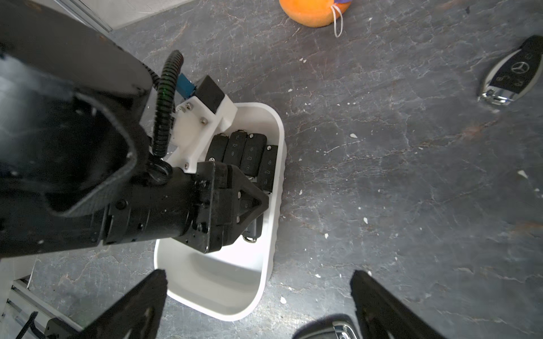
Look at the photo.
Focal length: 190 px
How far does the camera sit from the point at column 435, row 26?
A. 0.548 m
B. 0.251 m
B

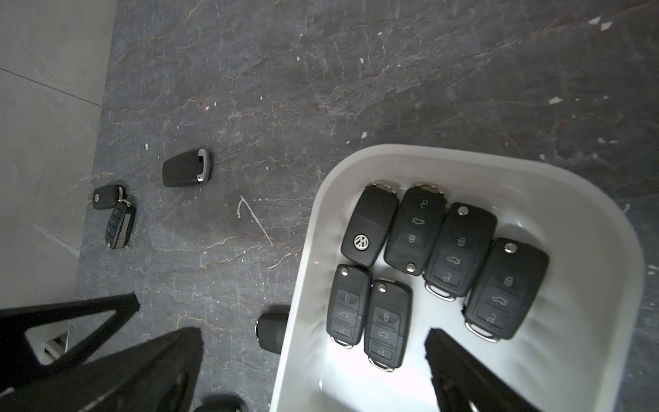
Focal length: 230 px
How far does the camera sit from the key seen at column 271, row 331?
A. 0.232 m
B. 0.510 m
A

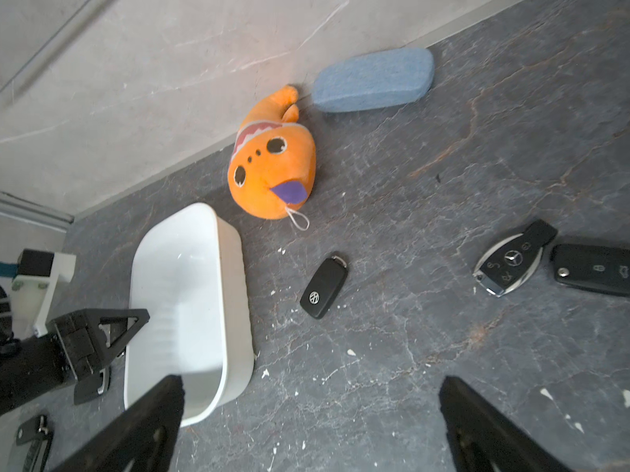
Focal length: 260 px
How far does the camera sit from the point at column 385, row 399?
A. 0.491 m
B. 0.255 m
B

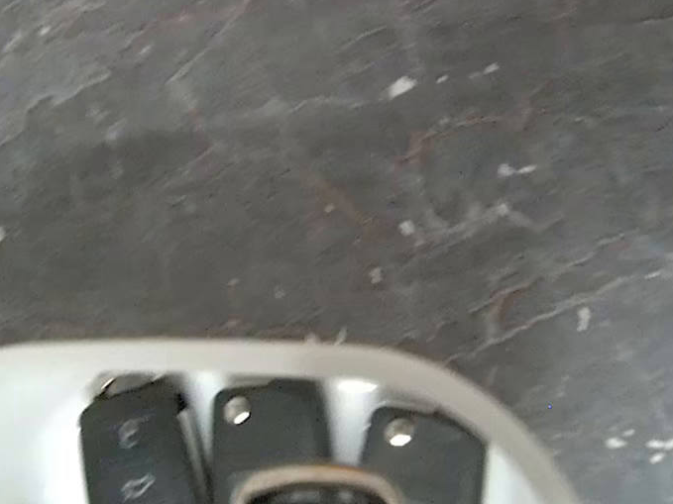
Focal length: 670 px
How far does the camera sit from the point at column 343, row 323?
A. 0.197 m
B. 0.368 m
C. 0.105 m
A

